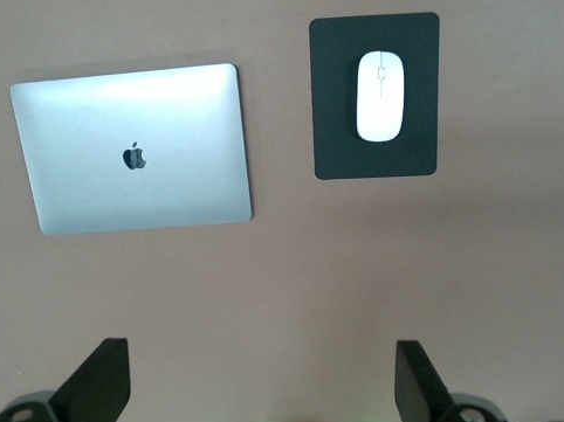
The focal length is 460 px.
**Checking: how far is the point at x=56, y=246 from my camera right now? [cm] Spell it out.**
Sixty-six centimetres.

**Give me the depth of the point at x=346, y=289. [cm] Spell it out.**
Sixty-six centimetres.

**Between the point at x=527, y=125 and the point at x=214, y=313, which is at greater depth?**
The point at x=214, y=313.

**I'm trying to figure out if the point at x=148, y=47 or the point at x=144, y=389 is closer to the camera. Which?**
The point at x=148, y=47.

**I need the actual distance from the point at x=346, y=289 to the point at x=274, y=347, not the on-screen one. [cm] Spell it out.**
Fourteen centimetres.

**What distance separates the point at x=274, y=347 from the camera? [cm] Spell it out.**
Sixty-nine centimetres.

